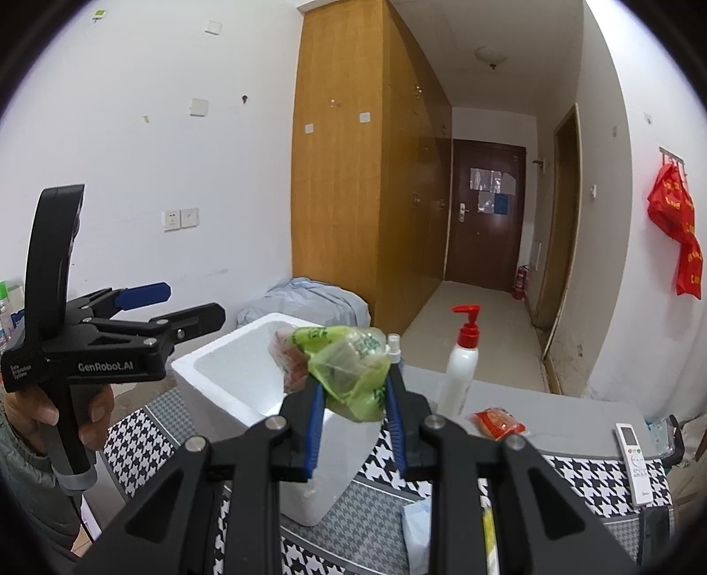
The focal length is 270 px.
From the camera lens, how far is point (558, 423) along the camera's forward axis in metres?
0.337

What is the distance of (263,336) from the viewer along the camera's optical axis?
0.340m

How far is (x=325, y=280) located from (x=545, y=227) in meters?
2.443

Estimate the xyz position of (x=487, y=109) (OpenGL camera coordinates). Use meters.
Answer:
(1.831, 2.631, -2.679)

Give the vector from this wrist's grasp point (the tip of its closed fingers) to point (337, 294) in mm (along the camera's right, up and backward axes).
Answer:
(-93, 74, -1377)

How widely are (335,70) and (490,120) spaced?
2750 mm

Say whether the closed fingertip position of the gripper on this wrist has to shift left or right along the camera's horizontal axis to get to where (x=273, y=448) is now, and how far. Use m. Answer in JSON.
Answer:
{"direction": "left", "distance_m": 0.025}

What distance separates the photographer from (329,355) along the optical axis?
0.346 ft

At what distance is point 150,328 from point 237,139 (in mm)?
1367

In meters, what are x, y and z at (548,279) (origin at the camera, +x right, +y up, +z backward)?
(1.902, 0.214, -2.154)

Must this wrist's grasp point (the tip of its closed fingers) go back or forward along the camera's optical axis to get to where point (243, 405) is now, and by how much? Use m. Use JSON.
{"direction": "forward", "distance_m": 0.067}

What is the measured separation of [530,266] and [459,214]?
1200mm

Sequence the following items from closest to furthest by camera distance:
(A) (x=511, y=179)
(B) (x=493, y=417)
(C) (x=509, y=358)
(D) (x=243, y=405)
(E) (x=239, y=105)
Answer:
(D) (x=243, y=405) → (B) (x=493, y=417) → (E) (x=239, y=105) → (C) (x=509, y=358) → (A) (x=511, y=179)

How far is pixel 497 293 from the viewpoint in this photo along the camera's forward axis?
3.312 meters

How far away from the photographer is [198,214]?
3.398 feet

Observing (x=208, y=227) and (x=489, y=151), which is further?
(x=489, y=151)

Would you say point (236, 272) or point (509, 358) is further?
point (509, 358)

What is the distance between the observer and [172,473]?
0.049 metres

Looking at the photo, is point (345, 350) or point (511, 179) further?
point (511, 179)

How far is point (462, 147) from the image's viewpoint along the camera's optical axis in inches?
120.31

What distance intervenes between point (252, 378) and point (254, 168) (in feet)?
4.213

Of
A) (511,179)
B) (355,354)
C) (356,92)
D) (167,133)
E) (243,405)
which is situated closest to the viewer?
(355,354)

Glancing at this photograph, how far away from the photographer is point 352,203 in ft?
4.588

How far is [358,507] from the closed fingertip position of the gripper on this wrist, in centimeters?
23.7

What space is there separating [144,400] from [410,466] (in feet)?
4.385

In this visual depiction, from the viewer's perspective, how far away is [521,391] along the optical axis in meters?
0.434

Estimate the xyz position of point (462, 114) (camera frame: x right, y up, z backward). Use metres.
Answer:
(1.506, 2.582, -2.870)
